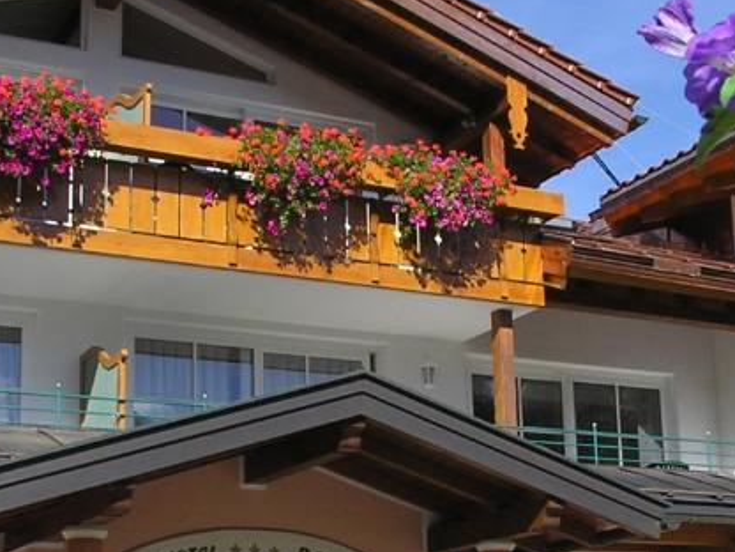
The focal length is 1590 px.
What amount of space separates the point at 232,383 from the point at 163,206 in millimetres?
2418

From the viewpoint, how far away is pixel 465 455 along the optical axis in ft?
42.6

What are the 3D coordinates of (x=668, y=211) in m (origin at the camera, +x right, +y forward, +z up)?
(3.99, 20.99, 0.85)

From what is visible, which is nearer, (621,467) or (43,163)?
(43,163)

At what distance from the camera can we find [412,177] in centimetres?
1525

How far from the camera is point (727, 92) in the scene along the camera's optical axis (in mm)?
1475

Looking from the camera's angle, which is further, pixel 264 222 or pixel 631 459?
pixel 631 459

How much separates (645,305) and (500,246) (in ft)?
11.0

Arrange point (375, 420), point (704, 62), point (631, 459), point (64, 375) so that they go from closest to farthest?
1. point (704, 62)
2. point (375, 420)
3. point (64, 375)
4. point (631, 459)

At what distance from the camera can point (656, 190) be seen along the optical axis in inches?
790

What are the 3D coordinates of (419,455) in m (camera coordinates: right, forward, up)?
(0.46, 13.85, -1.57)

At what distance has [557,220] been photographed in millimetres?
18023

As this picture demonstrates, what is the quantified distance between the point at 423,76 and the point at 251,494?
531cm

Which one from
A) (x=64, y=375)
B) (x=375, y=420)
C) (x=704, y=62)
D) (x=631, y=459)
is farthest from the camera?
(x=631, y=459)

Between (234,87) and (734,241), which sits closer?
(234,87)

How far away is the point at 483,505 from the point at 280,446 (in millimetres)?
1993

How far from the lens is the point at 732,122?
1509 millimetres

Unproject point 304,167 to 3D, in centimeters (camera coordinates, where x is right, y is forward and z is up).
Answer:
(-56, 1467, 98)

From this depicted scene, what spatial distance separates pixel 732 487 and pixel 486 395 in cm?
292

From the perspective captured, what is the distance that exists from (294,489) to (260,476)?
0.64 metres

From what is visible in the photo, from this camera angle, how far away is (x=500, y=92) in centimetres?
1676

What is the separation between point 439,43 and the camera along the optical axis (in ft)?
54.2

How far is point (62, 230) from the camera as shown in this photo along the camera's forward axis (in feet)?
45.5
